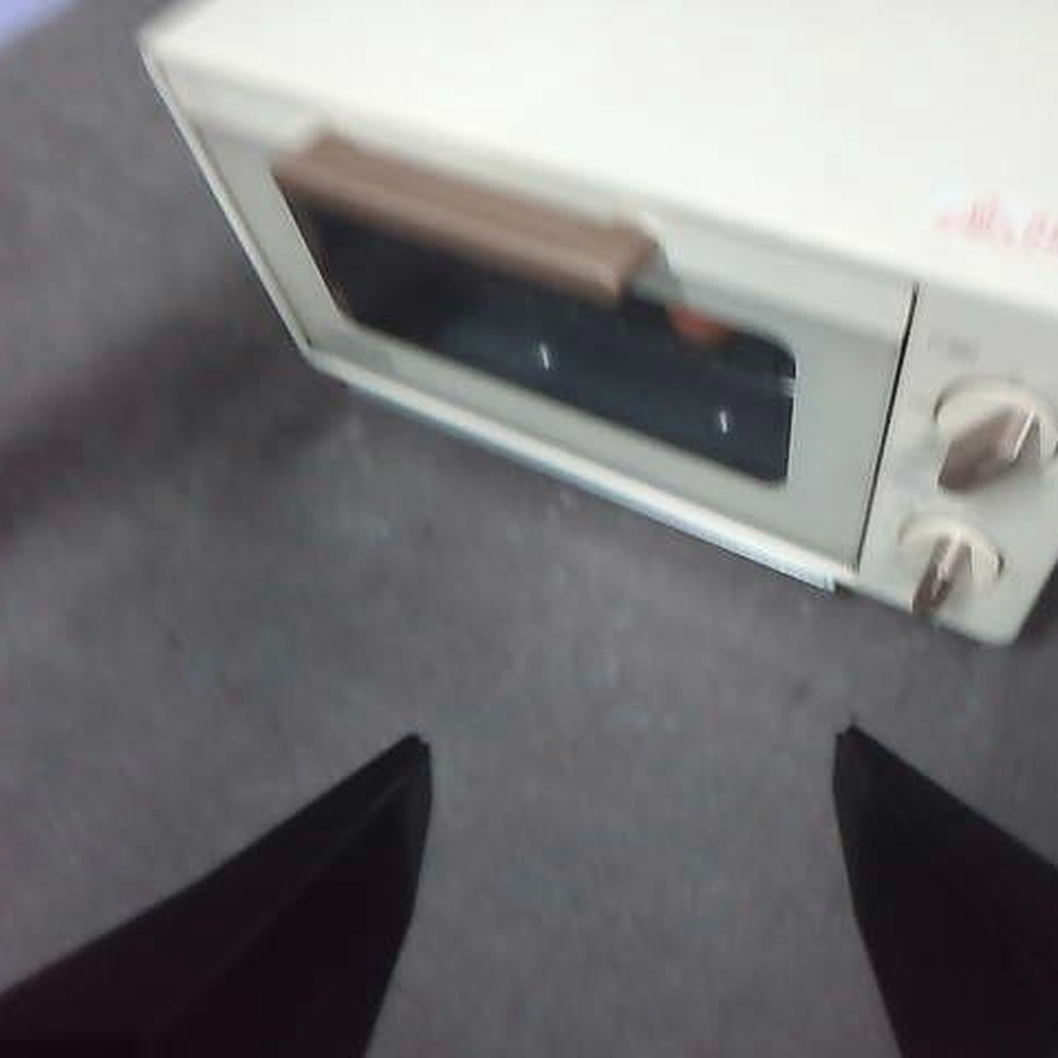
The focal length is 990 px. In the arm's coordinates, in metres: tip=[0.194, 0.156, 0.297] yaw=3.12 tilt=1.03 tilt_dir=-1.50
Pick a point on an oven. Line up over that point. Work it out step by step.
Oven: pixel (790, 133)
Spot straight below the gripper: below the image
Error right in the image: about 0.038 m
Error up in the image: about 0.228 m
Image right, in the arm's axes = (cos(yaw), sin(yaw)) = (cos(3.12), sin(3.12)) = (-1.000, 0.022)
Image up, in the arm's axes = (-sin(yaw), cos(yaw)) = (-0.022, -1.000)
Move = error right * image right + error up * image up = 0.038 * (-1.000, 0.022) + 0.228 * (-0.022, -1.000) = (-0.043, -0.227) m
New position = tip + move = (0.194, 0.156) + (-0.043, -0.227) = (0.151, -0.071) m
Length of the move = sqrt((-0.043)^2 + (-0.227)^2) = 0.231 m
Lined up before moving (within 0.02 m)? 0.231 >= 0.02, so no
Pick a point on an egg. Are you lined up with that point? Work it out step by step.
Egg: pixel (695, 325)
Spot straight below the gripper: below the image
Error right in the image: about 0.004 m
Error up in the image: about 0.214 m
Image right, in the arm's axes = (cos(yaw), sin(yaw)) = (cos(3.12), sin(3.12)) = (-1.000, 0.022)
Image up, in the arm's axes = (-sin(yaw), cos(yaw)) = (-0.022, -1.000)
Move = error right * image right + error up * image up = 0.004 * (-1.000, 0.022) + 0.214 * (-0.022, -1.000) = (-0.009, -0.214) m
New position = tip + move = (0.194, 0.156) + (-0.009, -0.214) = (0.185, -0.058) m
Length of the move = sqrt((-0.009)^2 + (-0.214)^2) = 0.214 m
Lined up (within 0.02 m)? 0.214 >= 0.02, so no
